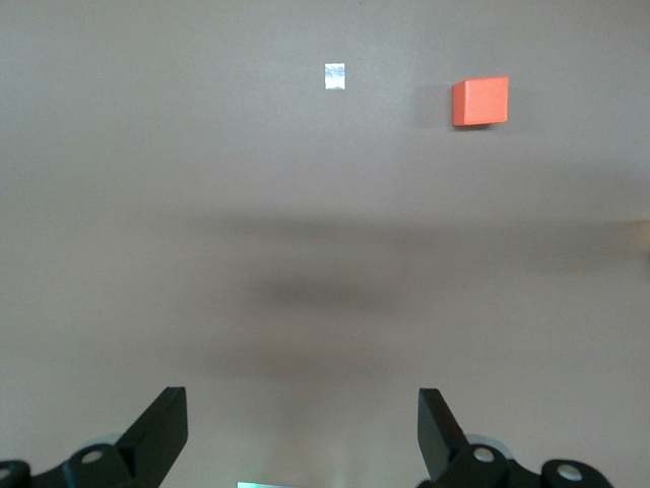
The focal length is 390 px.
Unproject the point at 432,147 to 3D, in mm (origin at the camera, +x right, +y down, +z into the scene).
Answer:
(134, -130, 507)

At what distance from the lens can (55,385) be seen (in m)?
0.619

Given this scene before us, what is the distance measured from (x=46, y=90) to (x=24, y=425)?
0.530 m

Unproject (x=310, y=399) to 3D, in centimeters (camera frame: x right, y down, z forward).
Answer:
(-2.8, 23.5, 61.4)

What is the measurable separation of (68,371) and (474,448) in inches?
27.09

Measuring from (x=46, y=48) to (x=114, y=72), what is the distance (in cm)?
8.6

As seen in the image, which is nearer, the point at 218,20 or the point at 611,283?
the point at 218,20

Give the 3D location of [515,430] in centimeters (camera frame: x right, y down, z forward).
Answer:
(29.7, 28.8, 61.9)

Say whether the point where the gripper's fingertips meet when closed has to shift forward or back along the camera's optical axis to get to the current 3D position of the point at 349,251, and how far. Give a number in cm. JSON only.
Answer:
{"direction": "forward", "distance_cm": 38.3}

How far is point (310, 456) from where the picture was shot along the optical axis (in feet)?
2.117

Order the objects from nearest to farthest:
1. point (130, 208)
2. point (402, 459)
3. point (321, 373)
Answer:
point (130, 208), point (321, 373), point (402, 459)

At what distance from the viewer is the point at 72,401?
62.7 centimetres

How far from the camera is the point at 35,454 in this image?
65.8cm

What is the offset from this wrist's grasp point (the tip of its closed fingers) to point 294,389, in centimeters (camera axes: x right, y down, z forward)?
(-4.3, 15.7, 44.6)

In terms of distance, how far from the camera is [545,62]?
47.7 centimetres

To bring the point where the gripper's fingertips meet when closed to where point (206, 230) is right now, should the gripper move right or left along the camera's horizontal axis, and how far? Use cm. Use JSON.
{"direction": "left", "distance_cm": 15.8}

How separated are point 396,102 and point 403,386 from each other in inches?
16.25

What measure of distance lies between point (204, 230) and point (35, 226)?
0.791 ft

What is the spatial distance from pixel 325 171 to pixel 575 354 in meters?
0.459

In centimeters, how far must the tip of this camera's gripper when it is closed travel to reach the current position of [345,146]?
39.7

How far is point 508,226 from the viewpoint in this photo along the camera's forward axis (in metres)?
0.533

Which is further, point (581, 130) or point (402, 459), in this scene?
point (402, 459)

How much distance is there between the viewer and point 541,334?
1.888ft

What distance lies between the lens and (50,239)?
55.3 centimetres

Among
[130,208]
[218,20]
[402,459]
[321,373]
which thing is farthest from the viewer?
[402,459]

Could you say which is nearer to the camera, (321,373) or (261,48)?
(261,48)

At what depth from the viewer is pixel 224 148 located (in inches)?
20.22
